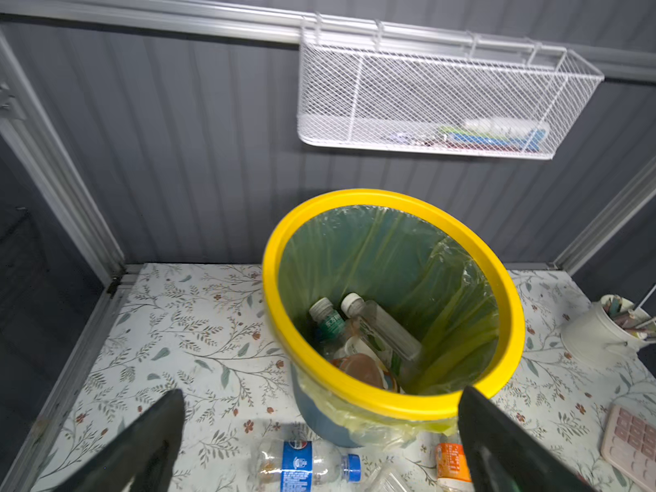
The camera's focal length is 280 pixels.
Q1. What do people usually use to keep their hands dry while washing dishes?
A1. Rubber gloves

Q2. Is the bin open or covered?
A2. The bin is open.

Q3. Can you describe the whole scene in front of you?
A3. A round bin with a yellow rim and a plastic liner sits on a white surface printed with leaves and branches, with a few bottles inside. More bottles lie in front of it, and a white container holding tools or brushes stands to the right near a pink object with rows of keys. Behind it is a grey ribbed wall with a white wire mesh basket hanging from a rail.

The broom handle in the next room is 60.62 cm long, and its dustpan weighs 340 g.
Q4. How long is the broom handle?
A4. 60.62 cm

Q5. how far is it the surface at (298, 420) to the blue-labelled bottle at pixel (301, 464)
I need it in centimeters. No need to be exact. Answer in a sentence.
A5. The surface at (298, 420) and the blue-labelled bottle at pixel (301, 464) sit about 9 cm from each other.

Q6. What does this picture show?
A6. A lined bin with a yellow rim stands on a leafy-patterned surface, with bottles inside it and beside it and a white wire basket hanging behind.

